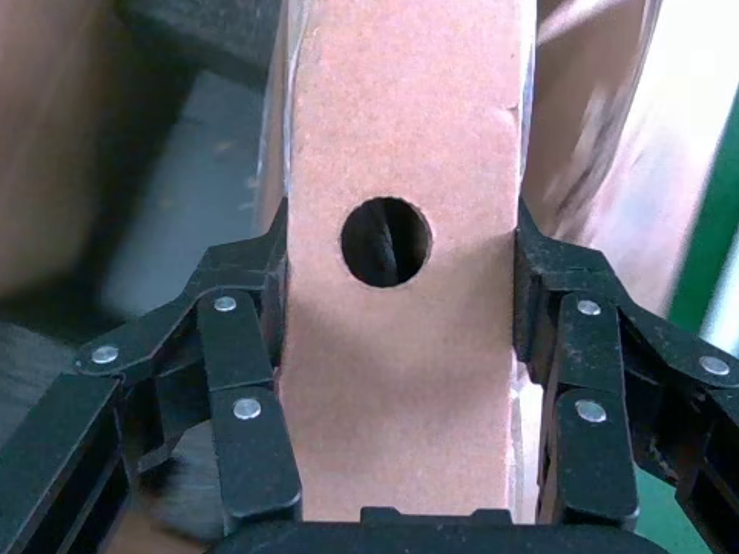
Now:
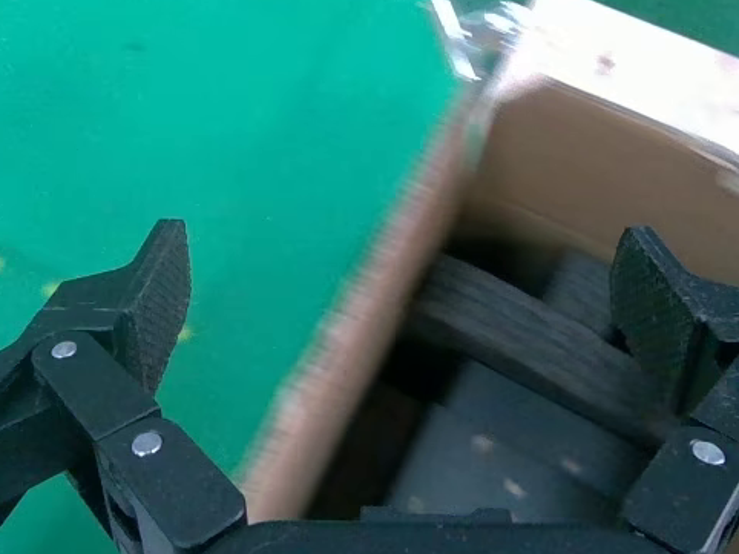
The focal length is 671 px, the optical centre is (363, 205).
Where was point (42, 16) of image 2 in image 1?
out of view
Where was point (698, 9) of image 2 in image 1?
out of view
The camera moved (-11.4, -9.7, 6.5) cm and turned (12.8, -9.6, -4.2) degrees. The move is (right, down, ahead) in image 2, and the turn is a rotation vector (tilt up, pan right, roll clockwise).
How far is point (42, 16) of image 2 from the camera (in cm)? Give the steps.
Same point in image 1: out of view, so can't triangulate
Estimated depth: about 56.3 cm
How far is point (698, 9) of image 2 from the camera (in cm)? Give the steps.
Same point in image 1: out of view, so can't triangulate
Estimated depth: about 52.4 cm
